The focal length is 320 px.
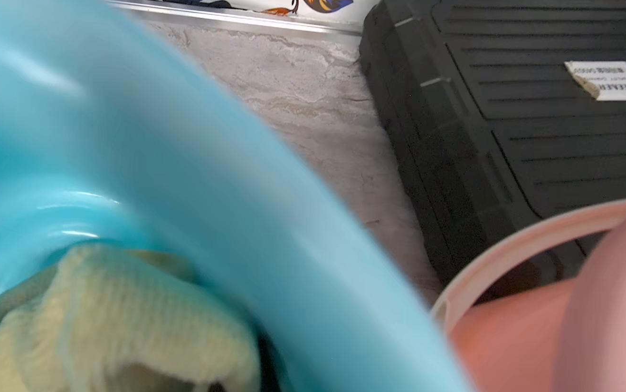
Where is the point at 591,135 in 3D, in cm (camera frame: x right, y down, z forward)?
(20.9, -4.5, 29.6)

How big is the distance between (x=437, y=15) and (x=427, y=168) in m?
0.14

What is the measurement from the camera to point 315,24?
1.280ft

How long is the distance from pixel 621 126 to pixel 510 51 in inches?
3.85

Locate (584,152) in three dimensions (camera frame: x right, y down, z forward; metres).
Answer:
(0.197, -0.031, 0.286)

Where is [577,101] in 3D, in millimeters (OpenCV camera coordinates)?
(211, -74, 310)

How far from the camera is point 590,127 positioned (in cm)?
30.0

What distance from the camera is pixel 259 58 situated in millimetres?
343

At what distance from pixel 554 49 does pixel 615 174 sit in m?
0.12

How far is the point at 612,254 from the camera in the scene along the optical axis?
104mm

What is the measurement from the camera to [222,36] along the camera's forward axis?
0.34 m

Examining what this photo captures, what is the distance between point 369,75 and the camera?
0.35 meters

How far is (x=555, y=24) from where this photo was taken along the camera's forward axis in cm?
35.4

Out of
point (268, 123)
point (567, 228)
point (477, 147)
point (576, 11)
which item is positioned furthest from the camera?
point (576, 11)

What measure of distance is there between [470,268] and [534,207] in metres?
0.10

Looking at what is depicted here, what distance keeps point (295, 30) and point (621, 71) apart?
0.30m

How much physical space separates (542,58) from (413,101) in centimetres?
12.8

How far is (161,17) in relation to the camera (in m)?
0.33

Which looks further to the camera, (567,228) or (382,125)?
(382,125)

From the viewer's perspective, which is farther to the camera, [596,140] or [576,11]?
[576,11]

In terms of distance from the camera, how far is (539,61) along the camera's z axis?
1.058 ft

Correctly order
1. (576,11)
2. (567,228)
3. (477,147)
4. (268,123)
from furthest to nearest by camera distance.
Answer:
(576,11) → (268,123) → (477,147) → (567,228)

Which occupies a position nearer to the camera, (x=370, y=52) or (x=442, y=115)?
(x=442, y=115)
